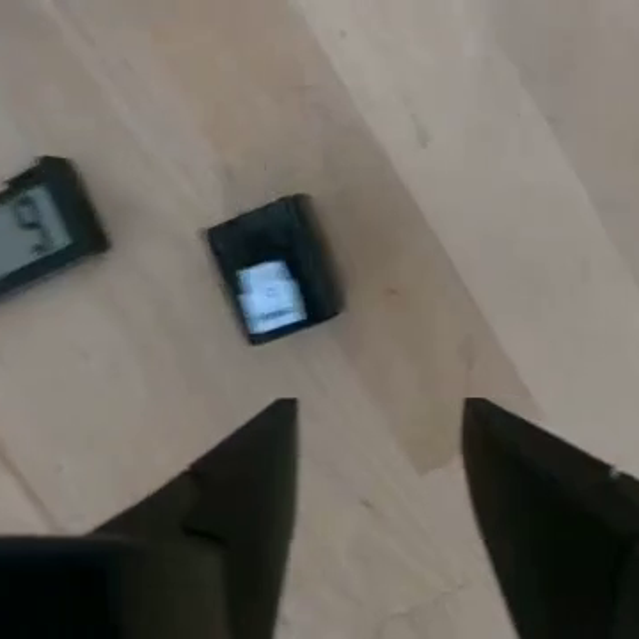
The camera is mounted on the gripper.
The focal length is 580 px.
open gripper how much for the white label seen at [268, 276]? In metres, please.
My estimate is 0.018 m.
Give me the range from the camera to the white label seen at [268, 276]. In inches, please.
Looks like 6.6 in.
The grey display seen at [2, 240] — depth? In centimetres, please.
I'd estimate 19.9 cm.
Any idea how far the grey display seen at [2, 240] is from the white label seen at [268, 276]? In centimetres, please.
About 10.2 cm, straight-line.
